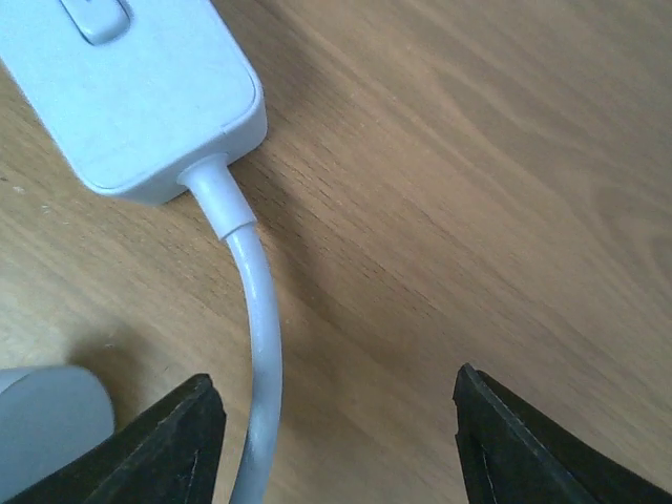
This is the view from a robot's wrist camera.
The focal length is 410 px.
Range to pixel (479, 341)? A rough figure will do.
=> about 12 cm
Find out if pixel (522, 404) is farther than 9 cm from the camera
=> nope
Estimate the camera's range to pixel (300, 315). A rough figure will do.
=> about 11 cm
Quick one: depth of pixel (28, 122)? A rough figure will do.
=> about 11 cm
